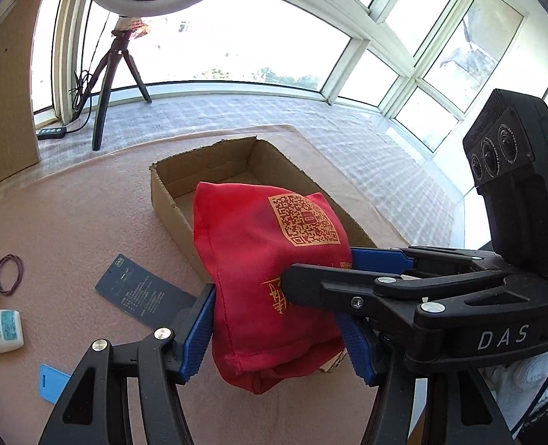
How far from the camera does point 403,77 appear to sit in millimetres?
1073

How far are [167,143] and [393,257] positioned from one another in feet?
1.168

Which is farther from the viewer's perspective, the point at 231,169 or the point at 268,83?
the point at 268,83

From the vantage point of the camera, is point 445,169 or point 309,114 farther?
point 445,169

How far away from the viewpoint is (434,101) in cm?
107.4

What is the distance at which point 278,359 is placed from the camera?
9.3cm

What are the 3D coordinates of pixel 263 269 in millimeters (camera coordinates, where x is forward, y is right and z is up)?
(99, -5, -20)

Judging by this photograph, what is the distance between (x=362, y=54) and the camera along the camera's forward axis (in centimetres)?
67.5

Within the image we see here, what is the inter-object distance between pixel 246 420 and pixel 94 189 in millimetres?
316

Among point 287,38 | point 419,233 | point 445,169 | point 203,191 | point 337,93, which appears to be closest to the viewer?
point 203,191

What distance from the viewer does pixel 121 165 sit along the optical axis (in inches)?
10.67

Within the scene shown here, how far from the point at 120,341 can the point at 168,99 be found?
1.600 ft

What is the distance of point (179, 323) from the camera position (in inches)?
3.10

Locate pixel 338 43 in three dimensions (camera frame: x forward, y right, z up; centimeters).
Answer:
(64.7, 23.9, 67.6)

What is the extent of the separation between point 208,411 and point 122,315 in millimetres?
118

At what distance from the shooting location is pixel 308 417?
0.542 ft

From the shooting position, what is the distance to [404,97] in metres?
1.174

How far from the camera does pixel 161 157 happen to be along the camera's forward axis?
1.013ft

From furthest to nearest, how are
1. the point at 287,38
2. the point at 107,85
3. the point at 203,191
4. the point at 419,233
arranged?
the point at 287,38, the point at 419,233, the point at 107,85, the point at 203,191

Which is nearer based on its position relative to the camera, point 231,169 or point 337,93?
point 231,169

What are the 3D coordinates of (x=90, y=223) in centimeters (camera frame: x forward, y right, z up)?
(20.5, -21.3, 0.1)

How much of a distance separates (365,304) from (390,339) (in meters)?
0.017

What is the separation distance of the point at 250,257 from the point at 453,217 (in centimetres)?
92.3
